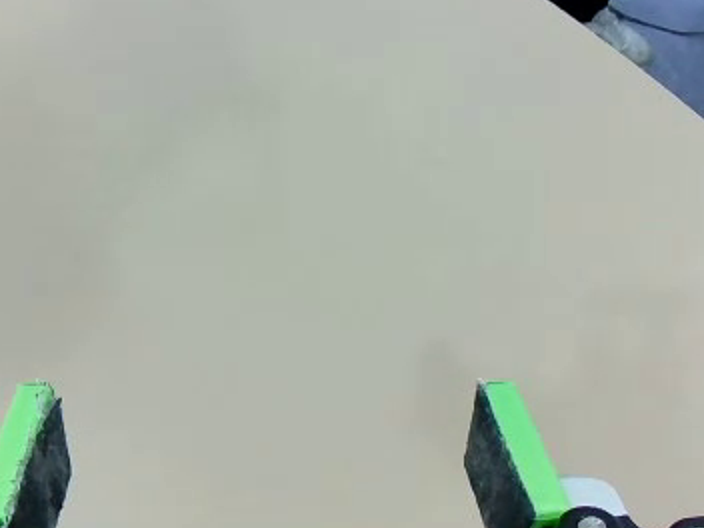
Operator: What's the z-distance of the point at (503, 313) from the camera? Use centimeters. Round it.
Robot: 43 cm
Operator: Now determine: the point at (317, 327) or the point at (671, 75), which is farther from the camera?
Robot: the point at (671, 75)
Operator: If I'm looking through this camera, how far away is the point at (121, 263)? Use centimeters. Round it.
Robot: 42 cm
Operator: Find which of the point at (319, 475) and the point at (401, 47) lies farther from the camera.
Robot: the point at (401, 47)
